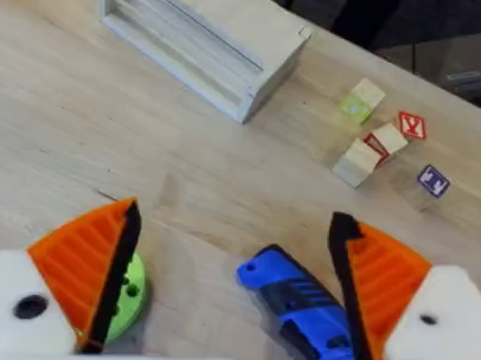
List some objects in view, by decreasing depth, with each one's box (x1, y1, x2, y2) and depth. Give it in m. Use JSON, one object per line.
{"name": "wooden letter block", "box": [340, 78, 385, 123], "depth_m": 0.450}
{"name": "wooden letter block", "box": [393, 165, 451, 212], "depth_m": 0.419}
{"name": "wooden letter block", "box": [333, 139, 381, 188], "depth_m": 0.410}
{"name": "green plastic disc", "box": [105, 253, 147, 343], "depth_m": 0.311}

